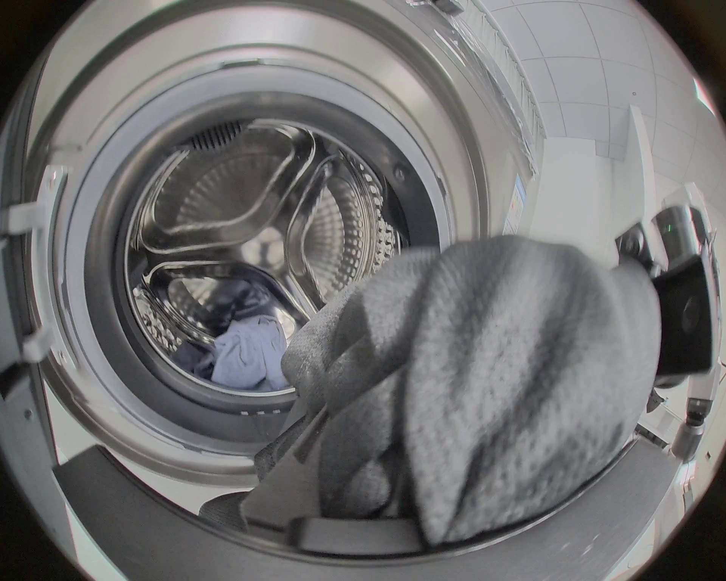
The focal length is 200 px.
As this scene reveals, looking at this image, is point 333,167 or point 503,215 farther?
point 333,167

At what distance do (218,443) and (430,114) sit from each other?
355mm

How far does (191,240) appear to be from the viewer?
287 millimetres

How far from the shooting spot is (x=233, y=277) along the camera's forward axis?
355 millimetres

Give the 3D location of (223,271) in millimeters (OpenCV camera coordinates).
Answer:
(-278, -35, 339)

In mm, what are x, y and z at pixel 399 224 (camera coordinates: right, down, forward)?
(39, -70, 206)

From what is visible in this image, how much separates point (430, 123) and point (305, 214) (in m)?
0.299

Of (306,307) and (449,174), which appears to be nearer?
(449,174)

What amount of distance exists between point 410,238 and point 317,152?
0.304 m

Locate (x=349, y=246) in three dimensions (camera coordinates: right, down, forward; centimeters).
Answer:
(-3.2, -10.4, 47.7)

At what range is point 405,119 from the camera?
122 mm

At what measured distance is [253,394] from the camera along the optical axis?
213mm

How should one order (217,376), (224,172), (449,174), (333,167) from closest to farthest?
(449,174) → (217,376) → (224,172) → (333,167)

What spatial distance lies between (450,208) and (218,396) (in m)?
0.331

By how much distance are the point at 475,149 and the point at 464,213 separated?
0.071m

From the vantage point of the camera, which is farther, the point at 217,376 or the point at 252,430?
the point at 217,376

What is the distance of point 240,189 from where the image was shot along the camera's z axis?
11.93 inches

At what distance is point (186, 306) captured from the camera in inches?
13.11

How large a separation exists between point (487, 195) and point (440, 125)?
10.4 centimetres

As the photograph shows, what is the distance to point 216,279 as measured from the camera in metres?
0.345

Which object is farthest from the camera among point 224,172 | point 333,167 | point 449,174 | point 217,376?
point 333,167

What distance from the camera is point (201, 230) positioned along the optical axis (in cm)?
29.0

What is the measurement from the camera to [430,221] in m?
0.168
